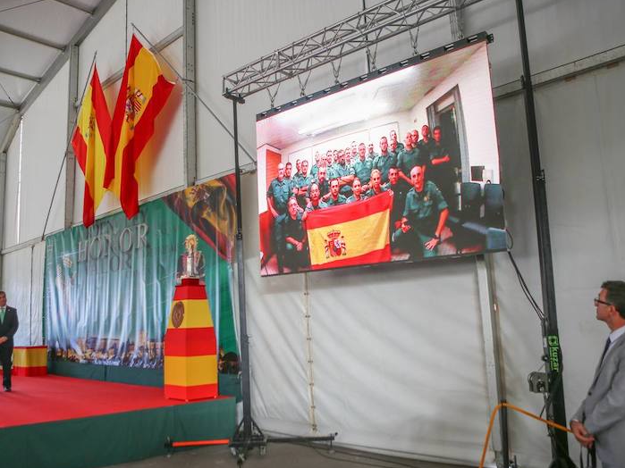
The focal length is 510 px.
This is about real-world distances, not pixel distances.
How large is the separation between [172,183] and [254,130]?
183 cm

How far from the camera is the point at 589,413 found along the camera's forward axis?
7.64 ft

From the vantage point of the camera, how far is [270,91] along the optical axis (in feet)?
18.7

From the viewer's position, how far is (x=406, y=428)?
13.9 ft

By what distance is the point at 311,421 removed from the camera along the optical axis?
4.91 metres

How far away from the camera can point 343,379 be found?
4.72m

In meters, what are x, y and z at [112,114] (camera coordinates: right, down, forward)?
(-3.45, -2.05, 8.66)

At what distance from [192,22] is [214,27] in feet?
1.67

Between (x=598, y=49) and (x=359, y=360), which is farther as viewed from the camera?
(x=359, y=360)

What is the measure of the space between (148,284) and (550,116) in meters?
5.28

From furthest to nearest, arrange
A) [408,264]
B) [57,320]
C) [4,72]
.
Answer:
[4,72], [57,320], [408,264]

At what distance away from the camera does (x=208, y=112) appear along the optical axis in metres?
6.60

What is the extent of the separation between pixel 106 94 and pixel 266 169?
205 inches

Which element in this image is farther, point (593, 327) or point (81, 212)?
point (81, 212)

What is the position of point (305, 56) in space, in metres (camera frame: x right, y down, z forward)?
(-0.07, -1.59, 4.62)

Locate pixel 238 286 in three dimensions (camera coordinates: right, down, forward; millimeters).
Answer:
(-778, 548, 5297)

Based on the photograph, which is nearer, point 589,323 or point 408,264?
point 589,323

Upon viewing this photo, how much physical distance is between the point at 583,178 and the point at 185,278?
3.71 m

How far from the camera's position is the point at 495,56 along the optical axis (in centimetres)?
410

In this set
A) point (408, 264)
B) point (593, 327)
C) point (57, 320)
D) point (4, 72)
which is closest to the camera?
point (593, 327)

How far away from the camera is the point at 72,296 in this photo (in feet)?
28.7

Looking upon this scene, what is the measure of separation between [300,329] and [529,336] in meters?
2.19

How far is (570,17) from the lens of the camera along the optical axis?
12.4ft
